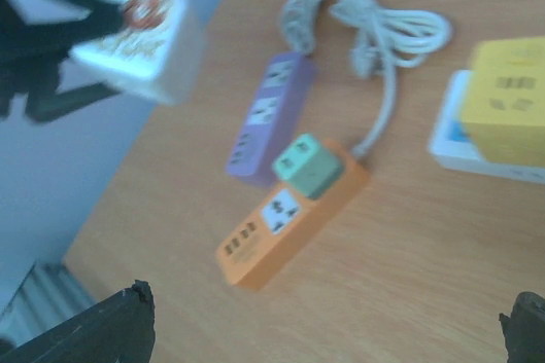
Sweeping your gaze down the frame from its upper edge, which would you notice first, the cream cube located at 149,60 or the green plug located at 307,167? the cream cube
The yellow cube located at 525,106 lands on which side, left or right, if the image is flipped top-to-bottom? right
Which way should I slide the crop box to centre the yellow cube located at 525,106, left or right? right
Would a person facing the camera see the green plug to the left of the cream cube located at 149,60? yes
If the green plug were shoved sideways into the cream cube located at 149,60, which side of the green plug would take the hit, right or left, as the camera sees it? left
